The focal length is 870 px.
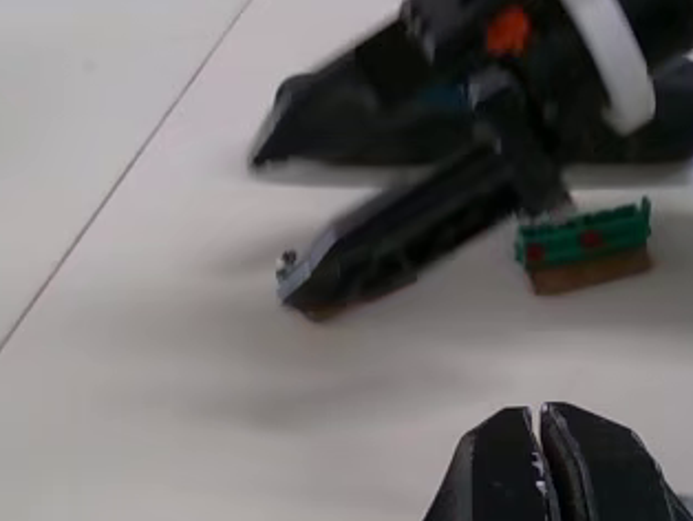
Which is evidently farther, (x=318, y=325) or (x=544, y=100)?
(x=318, y=325)

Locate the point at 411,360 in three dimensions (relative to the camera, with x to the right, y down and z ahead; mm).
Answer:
(22, 33, 286)

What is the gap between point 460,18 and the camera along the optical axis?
257 mm

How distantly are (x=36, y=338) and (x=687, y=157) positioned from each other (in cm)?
26.0

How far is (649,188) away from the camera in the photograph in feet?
1.11

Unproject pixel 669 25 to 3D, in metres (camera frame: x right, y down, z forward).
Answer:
(0.096, -0.070, 0.257)

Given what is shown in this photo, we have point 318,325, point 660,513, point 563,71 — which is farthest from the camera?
point 318,325

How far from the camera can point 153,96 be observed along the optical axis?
1.479 ft

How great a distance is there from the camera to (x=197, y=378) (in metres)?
0.30

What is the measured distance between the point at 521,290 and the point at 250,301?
3.89 inches

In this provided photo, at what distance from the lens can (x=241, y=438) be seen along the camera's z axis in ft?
0.91

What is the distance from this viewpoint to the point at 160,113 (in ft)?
1.44

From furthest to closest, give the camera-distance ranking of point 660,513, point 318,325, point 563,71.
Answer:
1. point 318,325
2. point 563,71
3. point 660,513

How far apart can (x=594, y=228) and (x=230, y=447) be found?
142 mm

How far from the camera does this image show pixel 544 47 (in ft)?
0.82

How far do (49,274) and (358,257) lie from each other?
0.14 m

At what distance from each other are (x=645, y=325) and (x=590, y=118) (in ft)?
0.24

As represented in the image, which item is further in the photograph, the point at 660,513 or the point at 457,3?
the point at 457,3

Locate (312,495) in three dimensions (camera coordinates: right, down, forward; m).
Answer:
(-0.010, 0.070, 0.254)

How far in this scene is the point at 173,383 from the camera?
300 mm

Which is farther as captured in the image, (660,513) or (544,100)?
(544,100)

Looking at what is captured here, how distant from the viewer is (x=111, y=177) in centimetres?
40.3

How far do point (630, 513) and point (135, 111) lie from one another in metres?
0.41
